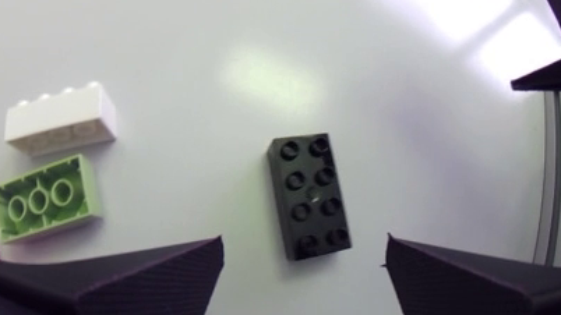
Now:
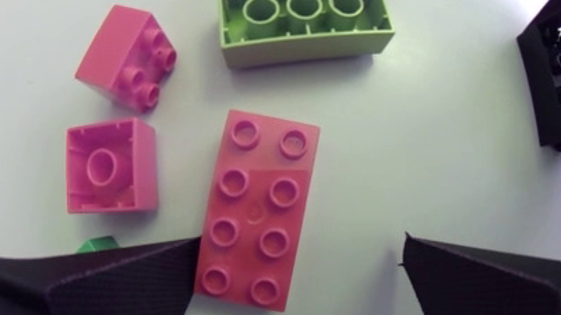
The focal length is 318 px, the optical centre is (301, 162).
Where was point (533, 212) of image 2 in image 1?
out of view
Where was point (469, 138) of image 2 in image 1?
hidden
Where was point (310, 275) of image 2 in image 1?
out of view
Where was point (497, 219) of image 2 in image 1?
out of view
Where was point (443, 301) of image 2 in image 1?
on the gripper
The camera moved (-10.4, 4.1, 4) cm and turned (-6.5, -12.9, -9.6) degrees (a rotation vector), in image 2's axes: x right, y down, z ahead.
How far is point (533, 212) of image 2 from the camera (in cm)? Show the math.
Same point in image 1: out of view, so can't triangulate
Depth ~ 12.6 cm
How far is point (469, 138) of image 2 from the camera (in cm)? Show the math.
Same point in image 1: hidden, so can't triangulate
Depth ~ 12.7 cm
